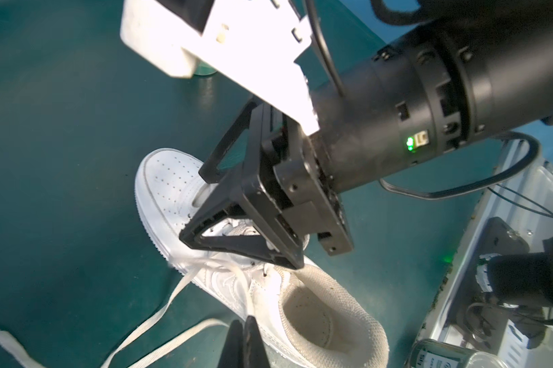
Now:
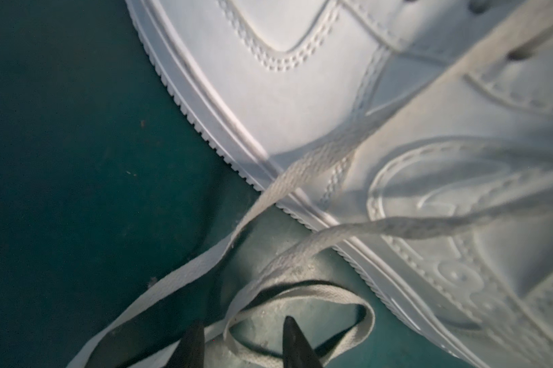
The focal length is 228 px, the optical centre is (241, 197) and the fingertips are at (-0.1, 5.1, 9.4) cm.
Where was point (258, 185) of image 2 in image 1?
[182, 273]
